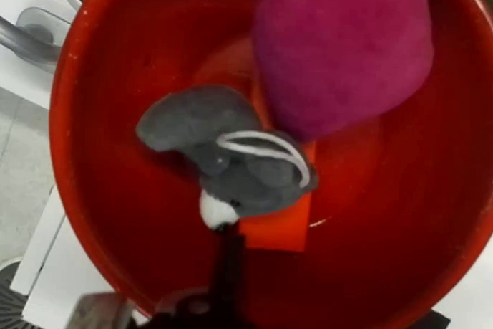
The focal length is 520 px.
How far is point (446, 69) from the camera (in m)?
0.193
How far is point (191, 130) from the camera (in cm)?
18.8
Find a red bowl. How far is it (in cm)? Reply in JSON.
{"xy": [414, 169], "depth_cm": 21.7}
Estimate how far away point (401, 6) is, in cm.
16.2
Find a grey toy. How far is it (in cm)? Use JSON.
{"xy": [258, 174], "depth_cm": 18.6}
